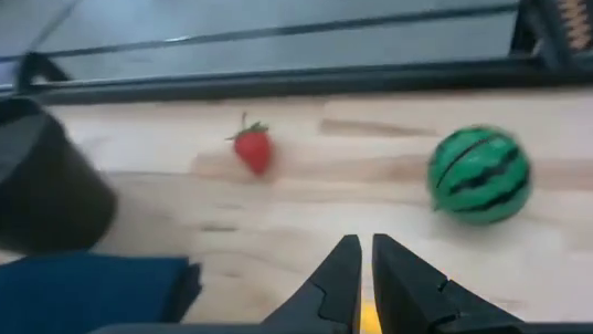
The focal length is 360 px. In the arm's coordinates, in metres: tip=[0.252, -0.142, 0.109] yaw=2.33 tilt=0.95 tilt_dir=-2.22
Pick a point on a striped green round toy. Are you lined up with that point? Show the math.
Striped green round toy: pixel (479, 174)
Spot straight below the gripper: (395, 332)
Gap right in the image ≈ 0.057 m
Gap up in the image ≈ 0.072 m
Image right, in the arm's axes = (cos(yaw), sin(yaw)) = (cos(2.33), sin(2.33)) = (-0.688, 0.725)
Image up, in the arm's axes = (-sin(yaw), cos(yaw)) = (-0.725, -0.688)
Move = gap right × image right + gap up × image up = 0.057 × (-0.688, 0.725) + 0.072 × (-0.725, -0.688) = (-0.091, -0.008) m
New position = tip + move = (0.252, -0.142) + (-0.091, -0.008) = (0.161, -0.150) m
Length of the move = √((-0.091)² + (-0.008)²) = 0.091 m
Lined up (within 0.02 m)? 0.091 ≥ 0.02, so no
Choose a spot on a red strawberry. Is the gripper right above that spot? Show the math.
Red strawberry: pixel (253, 148)
Spot straight below the gripper: (395, 332)
Gap right in the image ≈ -0.104 m
Gap up in the image ≈ 0.148 m
Image right, in the arm's axes = (cos(yaw), sin(yaw)) = (cos(2.33), sin(2.33)) = (-0.688, 0.725)
Image up, in the arm's axes = (-sin(yaw), cos(yaw)) = (-0.725, -0.688)
Move = gap right × image right + gap up × image up = -0.104 × (-0.688, 0.725) + 0.148 × (-0.725, -0.688) = (-0.036, -0.177) m
New position = tip + move = (0.252, -0.142) + (-0.036, -0.177) = (0.216, -0.319) m
Length of the move = √((-0.036)² + (-0.177)²) = 0.181 m
Lined up (within 0.02 m)? 0.181 ≥ 0.02, so no
